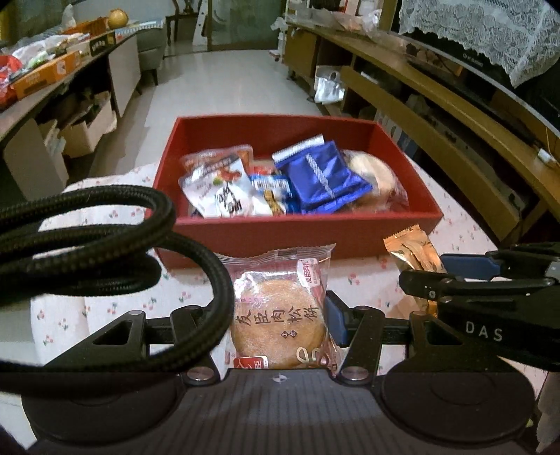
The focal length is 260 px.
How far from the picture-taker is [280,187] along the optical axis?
0.905 ft

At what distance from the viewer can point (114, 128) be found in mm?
675

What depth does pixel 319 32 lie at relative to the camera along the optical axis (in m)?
0.849

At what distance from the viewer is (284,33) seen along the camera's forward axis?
1.588m

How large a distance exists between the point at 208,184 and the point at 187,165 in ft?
0.194

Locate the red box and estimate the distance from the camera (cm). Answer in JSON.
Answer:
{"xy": [298, 235], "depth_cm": 22.1}

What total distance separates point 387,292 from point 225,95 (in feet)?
4.193

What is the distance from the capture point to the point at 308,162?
28.4cm

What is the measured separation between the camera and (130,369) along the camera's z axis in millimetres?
54

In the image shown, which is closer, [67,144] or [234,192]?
[234,192]

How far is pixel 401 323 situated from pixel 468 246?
0.312 meters

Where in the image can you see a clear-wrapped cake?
[280, 322]

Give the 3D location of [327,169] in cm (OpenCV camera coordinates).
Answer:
(5.0, -7.1, 27.1)

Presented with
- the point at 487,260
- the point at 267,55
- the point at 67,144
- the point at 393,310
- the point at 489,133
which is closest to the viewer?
the point at 487,260

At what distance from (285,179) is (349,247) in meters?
0.102

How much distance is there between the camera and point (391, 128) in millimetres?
695

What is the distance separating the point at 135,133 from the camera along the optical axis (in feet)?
2.944

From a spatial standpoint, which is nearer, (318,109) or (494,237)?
(494,237)

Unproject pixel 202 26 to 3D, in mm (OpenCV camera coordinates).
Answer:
(-820, -2198, 1993)
